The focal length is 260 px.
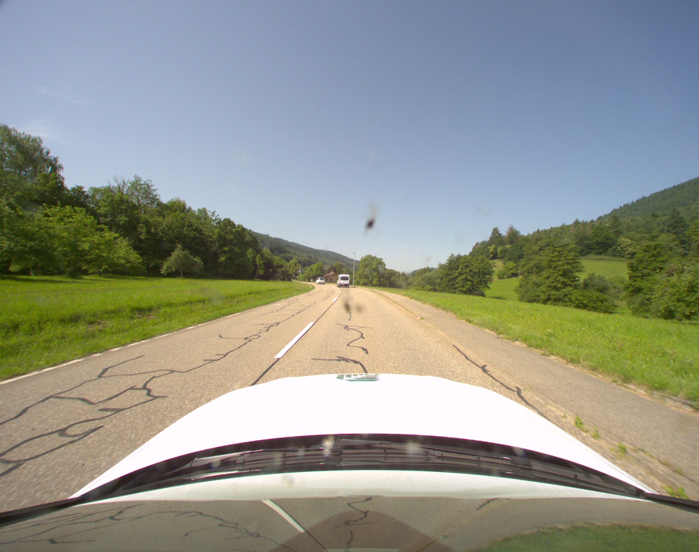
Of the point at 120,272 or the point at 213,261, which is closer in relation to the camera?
the point at 120,272

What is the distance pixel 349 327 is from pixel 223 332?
11.8 ft

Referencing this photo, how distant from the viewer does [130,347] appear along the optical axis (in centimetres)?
591

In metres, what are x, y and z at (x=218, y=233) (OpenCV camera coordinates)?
(-30.87, -9.13, 59.61)

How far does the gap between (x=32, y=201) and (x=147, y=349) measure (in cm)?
6415

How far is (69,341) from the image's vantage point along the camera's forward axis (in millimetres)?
6024

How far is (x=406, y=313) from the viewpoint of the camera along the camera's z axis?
36.2ft

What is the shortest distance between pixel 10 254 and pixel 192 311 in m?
18.0

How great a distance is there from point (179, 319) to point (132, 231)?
57.1m

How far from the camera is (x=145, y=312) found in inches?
361

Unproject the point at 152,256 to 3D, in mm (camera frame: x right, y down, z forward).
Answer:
(-40194, -3446, 51975)

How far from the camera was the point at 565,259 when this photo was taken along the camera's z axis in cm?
7512

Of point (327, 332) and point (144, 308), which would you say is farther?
point (144, 308)

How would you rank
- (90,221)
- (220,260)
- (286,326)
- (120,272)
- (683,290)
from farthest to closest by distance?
1. (220,260)
2. (120,272)
3. (90,221)
4. (683,290)
5. (286,326)

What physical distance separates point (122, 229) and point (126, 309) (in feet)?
180

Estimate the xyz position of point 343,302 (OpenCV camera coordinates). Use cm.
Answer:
(-71, 173, 1660)

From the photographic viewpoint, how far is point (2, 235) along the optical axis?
17643 mm

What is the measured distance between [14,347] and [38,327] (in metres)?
1.19

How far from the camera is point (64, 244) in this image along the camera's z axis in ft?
88.9

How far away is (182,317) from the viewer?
31.2 ft

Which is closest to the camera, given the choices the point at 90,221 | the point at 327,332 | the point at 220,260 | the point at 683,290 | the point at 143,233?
the point at 327,332

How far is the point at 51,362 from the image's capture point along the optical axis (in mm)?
4730
